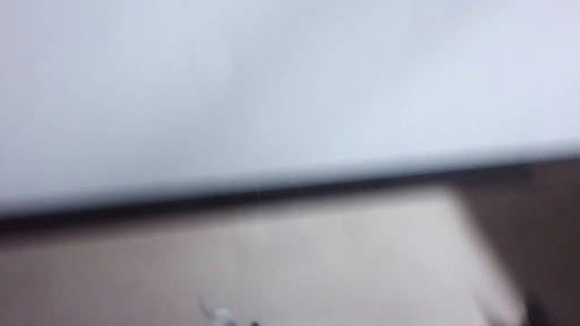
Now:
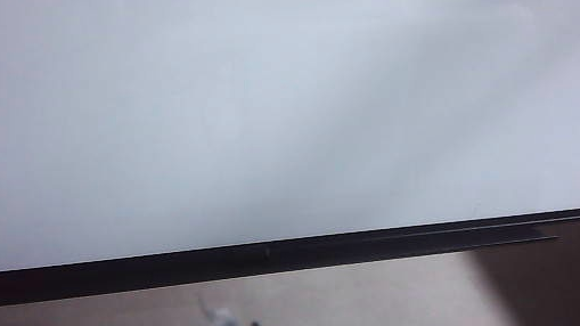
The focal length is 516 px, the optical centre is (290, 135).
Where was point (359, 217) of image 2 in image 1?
[349, 163]
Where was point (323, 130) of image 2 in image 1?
[313, 75]
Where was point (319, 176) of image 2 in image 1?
[310, 122]
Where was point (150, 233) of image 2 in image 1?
[139, 178]
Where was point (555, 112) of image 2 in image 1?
[551, 57]
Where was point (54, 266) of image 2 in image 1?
[43, 211]
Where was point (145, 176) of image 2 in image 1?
[131, 121]
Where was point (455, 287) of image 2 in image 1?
[443, 233]
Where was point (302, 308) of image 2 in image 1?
[294, 252]
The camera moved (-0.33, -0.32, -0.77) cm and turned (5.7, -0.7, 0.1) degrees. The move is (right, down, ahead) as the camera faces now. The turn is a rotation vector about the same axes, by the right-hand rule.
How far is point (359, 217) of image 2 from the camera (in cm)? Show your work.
In image 1: (349, 163)
Lens distortion: small
Corrected for the turn = (349, 163) rotated by (-5.7, 0.7, -0.1) degrees = (356, 215)
Shift in x = 356 - 359 = -3 px, too small to triangulate
Depth ≈ 48.0 cm
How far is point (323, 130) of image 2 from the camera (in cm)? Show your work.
In image 1: (313, 75)
Lens distortion: small
Corrected for the turn = (313, 75) rotated by (-5.7, 0.7, -0.1) degrees = (319, 127)
Shift in x = 319 - 323 = -4 px, too small to triangulate
Depth ≈ 43.1 cm
